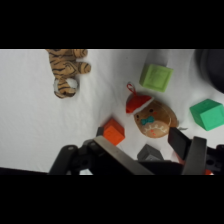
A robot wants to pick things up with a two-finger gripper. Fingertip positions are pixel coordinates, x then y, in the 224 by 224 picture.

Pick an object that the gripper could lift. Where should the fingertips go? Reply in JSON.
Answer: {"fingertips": [[145, 93], [163, 60]]}

